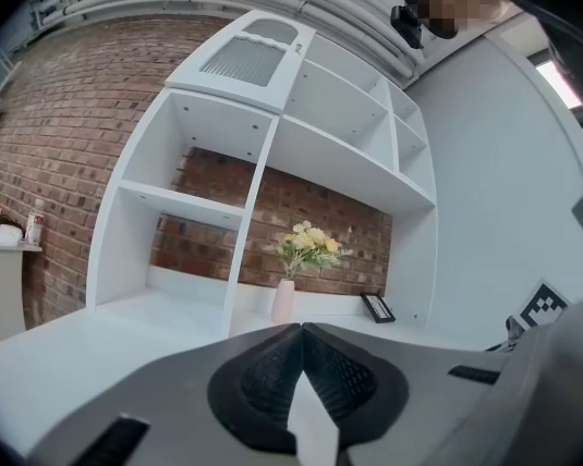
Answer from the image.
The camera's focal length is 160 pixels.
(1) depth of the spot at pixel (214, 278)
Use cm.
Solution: 53.3 centimeters
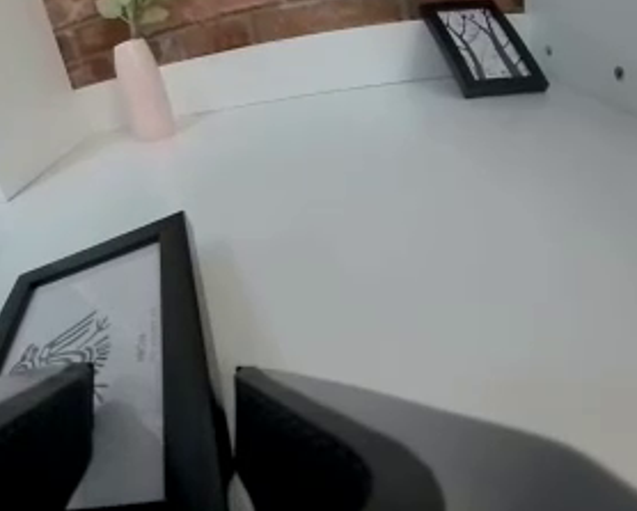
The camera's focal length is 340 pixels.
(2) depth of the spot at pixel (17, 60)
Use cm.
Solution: 25.3 centimeters
